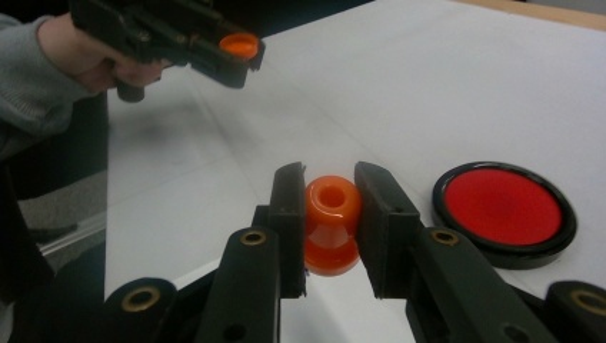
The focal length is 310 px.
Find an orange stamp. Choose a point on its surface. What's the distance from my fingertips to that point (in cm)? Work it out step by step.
Where the fingertips would meet: pixel (326, 189), depth ≈ 11.2 cm
Orange stamp: pixel (330, 222), depth ≈ 8.2 cm
Ahead = object depth − fingertip depth = 8.2 − 11.2 = -3.0 cm
Right of the fingertips ≈ -0.1 cm
Down from the fingertips ≈ 0.7 cm
Total distance = √(ahead² + right² + down²) = √((-3.0)² + (-0.1)² + 0.7²) = 3.1 cm
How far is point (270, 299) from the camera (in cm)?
4.9
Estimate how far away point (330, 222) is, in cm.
8.2
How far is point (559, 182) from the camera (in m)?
0.19
